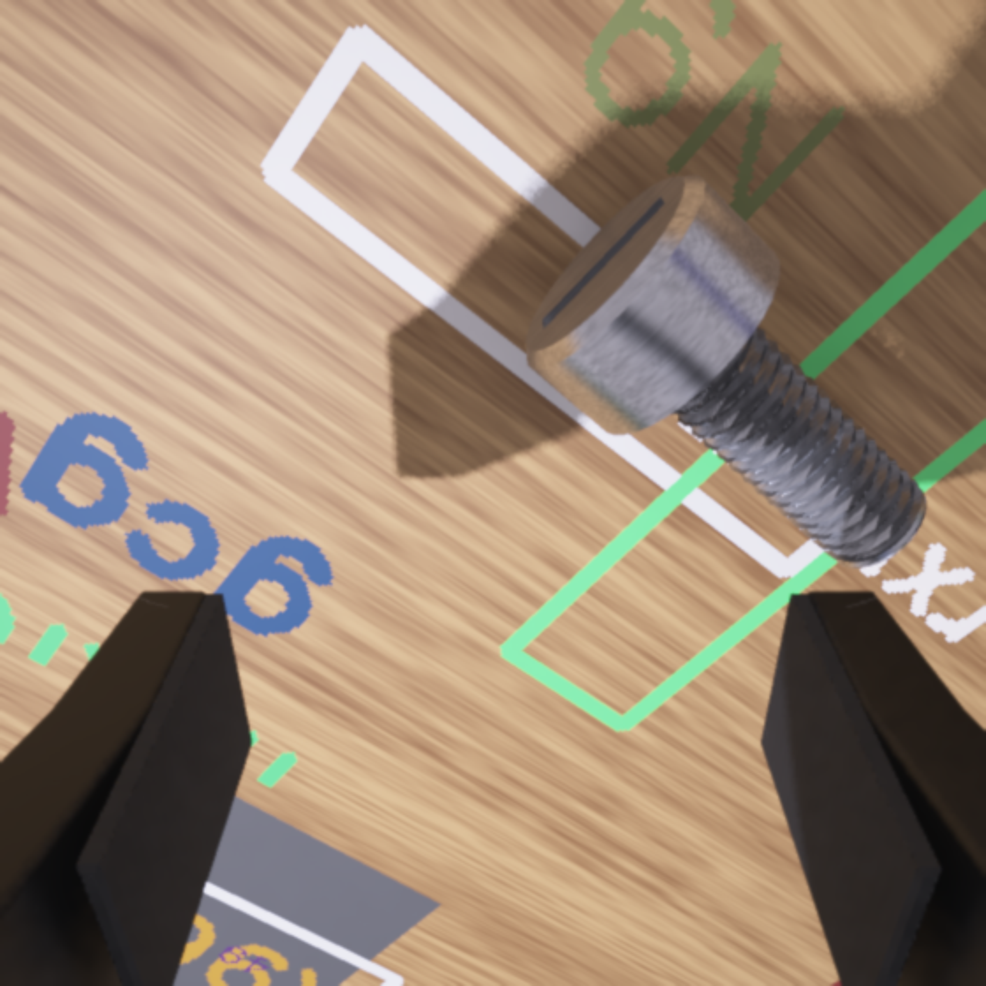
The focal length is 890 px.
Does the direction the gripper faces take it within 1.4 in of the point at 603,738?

No.

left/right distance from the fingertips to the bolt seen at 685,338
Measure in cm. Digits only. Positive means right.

+2.0

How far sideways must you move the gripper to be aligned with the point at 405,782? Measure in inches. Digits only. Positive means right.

-0.8

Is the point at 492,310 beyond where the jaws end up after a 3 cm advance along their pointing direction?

Yes.

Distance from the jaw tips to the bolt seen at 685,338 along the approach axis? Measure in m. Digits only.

0.016

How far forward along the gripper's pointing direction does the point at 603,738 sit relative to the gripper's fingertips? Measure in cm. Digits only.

4.6

